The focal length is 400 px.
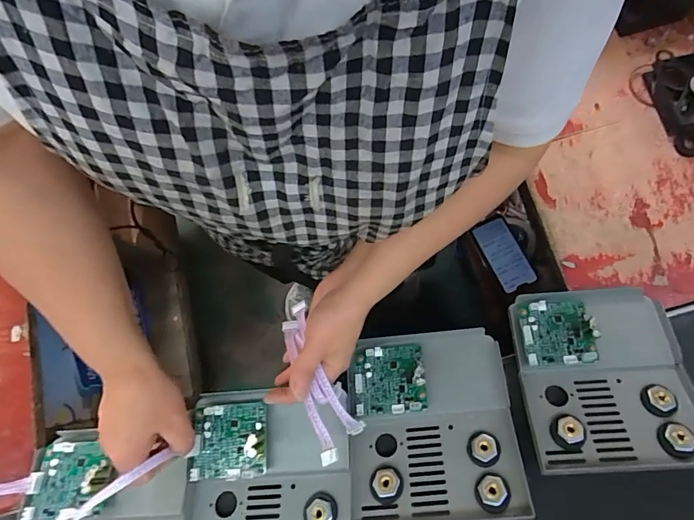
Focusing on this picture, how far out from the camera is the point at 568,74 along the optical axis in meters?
0.26

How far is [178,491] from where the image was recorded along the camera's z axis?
1.317 feet

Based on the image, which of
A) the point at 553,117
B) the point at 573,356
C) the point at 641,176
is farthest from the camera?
the point at 641,176

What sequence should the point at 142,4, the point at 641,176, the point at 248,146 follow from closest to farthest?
the point at 142,4 < the point at 248,146 < the point at 641,176

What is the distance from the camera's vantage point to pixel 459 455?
1.224 feet

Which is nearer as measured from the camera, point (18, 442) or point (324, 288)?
point (324, 288)

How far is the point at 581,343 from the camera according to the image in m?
0.39

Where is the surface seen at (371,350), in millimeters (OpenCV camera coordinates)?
(27, 93, 417)

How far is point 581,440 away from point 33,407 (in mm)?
574

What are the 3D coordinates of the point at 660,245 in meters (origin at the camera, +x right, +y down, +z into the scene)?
(0.369, -0.018, 0.436)

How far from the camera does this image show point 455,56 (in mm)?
187

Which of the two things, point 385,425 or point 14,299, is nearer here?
point 385,425

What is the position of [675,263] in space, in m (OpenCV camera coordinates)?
(0.381, 0.003, 0.428)

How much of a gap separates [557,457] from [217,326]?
1.07 meters

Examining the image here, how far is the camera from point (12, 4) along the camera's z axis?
17.8 centimetres

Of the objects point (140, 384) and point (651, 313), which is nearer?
point (140, 384)

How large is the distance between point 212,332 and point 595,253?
107.4 centimetres

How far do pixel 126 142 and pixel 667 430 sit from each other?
472mm

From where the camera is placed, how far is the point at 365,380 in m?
0.41

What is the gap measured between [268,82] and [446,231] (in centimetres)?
21.2

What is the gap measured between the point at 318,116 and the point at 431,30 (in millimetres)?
71

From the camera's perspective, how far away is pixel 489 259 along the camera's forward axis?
78.6 centimetres

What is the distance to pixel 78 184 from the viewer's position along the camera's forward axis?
327 mm
